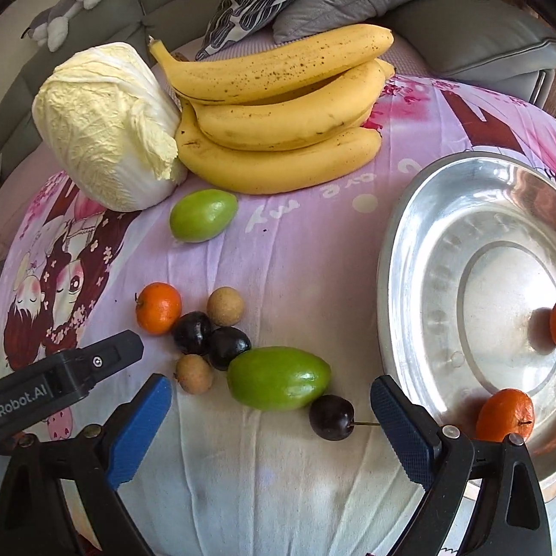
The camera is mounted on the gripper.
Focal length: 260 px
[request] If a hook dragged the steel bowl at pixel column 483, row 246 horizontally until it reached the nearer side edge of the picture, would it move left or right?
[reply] right
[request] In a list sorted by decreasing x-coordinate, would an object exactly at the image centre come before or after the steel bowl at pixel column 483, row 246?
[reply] after
